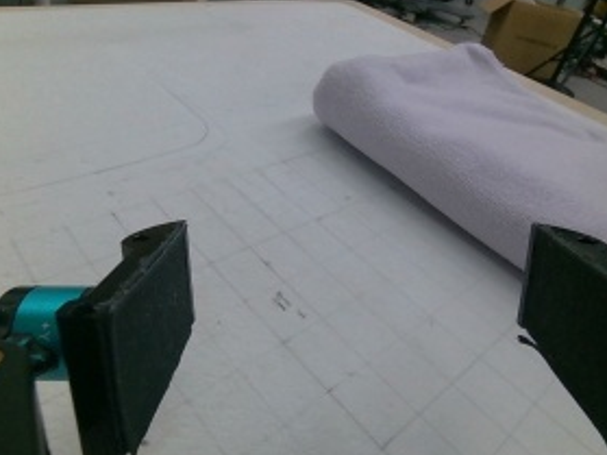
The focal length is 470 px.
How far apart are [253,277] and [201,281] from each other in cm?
2.1

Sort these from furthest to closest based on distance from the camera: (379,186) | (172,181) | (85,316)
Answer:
(379,186), (172,181), (85,316)

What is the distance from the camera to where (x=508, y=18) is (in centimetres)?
246.7

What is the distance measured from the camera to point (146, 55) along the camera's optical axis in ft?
1.131

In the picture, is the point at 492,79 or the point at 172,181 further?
the point at 492,79

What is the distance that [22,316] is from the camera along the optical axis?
74 millimetres

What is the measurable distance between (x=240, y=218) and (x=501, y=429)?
13.5 centimetres

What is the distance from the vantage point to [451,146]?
0.772ft

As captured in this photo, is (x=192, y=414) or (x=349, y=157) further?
(x=349, y=157)

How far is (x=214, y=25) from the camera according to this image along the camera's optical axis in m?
0.426

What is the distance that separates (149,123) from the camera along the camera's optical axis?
271mm

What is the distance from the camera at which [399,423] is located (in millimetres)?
153

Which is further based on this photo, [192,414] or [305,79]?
[305,79]

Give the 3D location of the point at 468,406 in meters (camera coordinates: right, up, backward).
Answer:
(0.058, -0.062, -0.163)

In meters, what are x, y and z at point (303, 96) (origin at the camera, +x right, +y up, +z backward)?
(0.000, 0.094, -0.339)

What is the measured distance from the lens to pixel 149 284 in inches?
3.02

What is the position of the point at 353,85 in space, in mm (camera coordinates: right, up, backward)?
(29, 80, -268)

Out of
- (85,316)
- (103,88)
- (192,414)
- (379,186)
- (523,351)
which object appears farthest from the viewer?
(103,88)

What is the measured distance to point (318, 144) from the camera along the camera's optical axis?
28.8 cm

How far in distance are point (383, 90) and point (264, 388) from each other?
0.180 metres

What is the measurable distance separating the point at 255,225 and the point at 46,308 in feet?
0.475

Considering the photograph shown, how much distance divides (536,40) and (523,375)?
9.236ft

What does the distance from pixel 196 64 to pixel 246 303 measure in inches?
9.17
